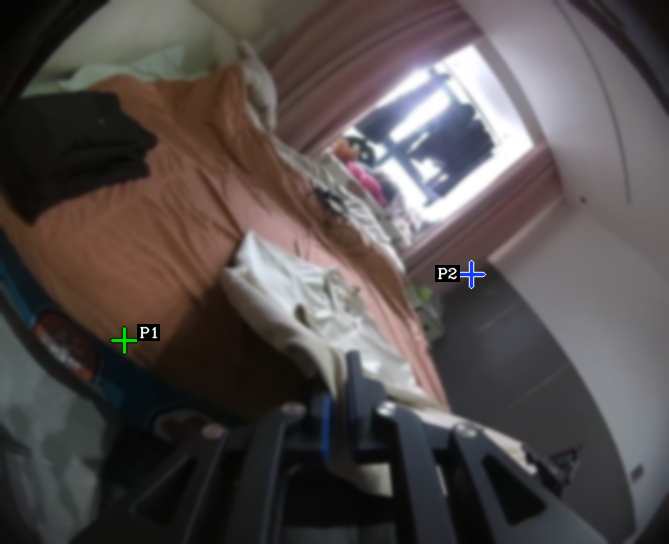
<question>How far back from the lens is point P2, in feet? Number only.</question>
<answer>7.5</answer>
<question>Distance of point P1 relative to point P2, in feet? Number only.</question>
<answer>8.5</answer>
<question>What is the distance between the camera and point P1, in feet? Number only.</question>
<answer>0.7</answer>
